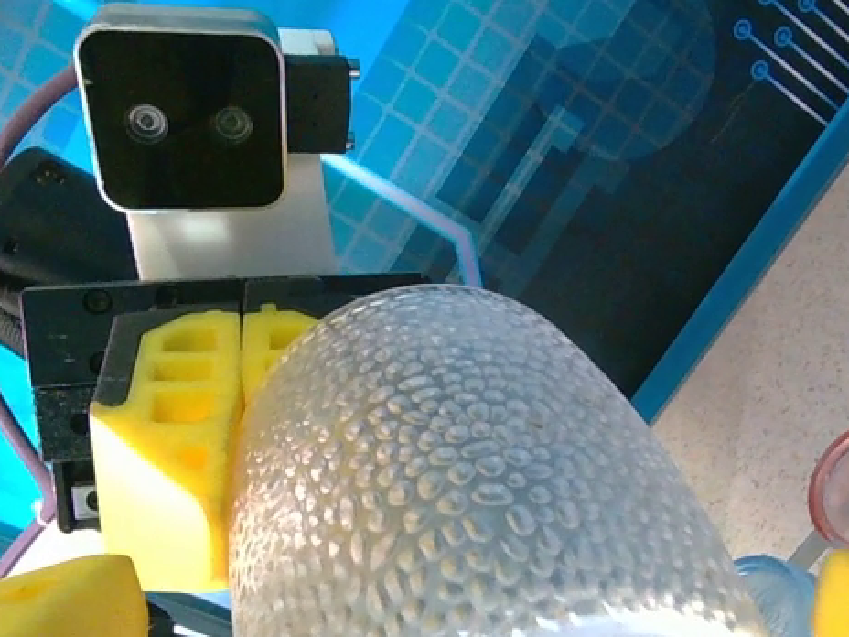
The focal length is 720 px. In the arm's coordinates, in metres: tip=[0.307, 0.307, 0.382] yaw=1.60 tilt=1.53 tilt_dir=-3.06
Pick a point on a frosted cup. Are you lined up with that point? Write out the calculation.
Frosted cup: pixel (476, 562)
Where the gripper would land if lowered vertically: (476, 588)
Error right in the image ≈ 0.019 m
Error up in the image ≈ -0.017 m (as if seen from straight overhead; perspective puts the point's pixel above the landing spot)
Image right, in the arm's axes = (cos(yaw), sin(yaw)) = (cos(1.60), sin(1.60)) = (-0.029, 1.000)
Image up, in the arm's axes = (-sin(yaw), cos(yaw)) = (-1.000, -0.029)
Move = error right × image right + error up × image up = 0.019 × (-0.029, 1.000) + (-0.017) × (-1.000, -0.029) = (0.016, 0.019) m
New position = tip + move = (0.307, 0.307) + (0.016, 0.019) = (0.323, 0.326) m
Length of the move = √(0.016² + 0.019²) = 0.025 m
Lined up (within 0.02 m)? 0.025 ≥ 0.02, so no
